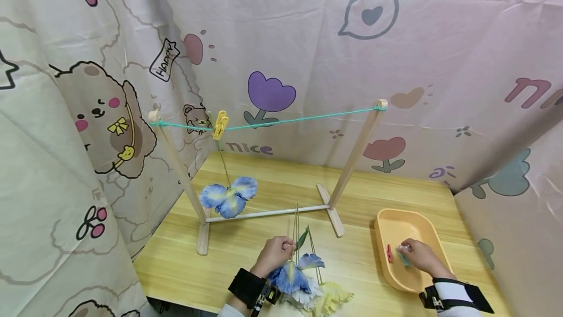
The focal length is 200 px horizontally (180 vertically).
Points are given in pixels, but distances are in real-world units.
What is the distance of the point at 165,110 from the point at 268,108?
303mm

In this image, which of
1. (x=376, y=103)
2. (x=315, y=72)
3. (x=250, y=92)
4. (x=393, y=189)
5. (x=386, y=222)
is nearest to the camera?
(x=376, y=103)

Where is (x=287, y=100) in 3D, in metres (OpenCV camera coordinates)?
(0.025, -0.195, 0.602)

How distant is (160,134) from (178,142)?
1.139 ft

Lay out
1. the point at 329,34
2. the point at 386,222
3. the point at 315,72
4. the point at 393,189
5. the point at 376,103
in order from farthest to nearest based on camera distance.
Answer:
1. the point at 393,189
2. the point at 386,222
3. the point at 315,72
4. the point at 329,34
5. the point at 376,103

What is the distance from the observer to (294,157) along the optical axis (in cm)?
86.8

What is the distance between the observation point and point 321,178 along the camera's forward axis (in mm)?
824

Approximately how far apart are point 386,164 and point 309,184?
30.8cm

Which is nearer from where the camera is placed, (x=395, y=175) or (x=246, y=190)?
(x=246, y=190)

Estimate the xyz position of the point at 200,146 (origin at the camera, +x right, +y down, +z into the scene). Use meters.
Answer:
(-0.319, -0.058, 0.816)

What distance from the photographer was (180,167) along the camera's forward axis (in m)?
0.717

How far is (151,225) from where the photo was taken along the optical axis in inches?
24.19

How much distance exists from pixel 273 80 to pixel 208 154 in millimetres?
476

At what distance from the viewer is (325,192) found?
0.742 m

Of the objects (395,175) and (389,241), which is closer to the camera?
(389,241)

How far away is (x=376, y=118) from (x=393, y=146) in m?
0.358

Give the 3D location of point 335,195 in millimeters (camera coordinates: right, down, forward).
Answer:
(179, 127, 632)

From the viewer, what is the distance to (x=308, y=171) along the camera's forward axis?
33.56 inches

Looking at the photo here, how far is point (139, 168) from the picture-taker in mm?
530

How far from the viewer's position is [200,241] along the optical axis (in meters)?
0.599

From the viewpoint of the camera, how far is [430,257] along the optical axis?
463 millimetres

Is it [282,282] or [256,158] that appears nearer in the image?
[282,282]

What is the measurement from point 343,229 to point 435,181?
0.471 meters
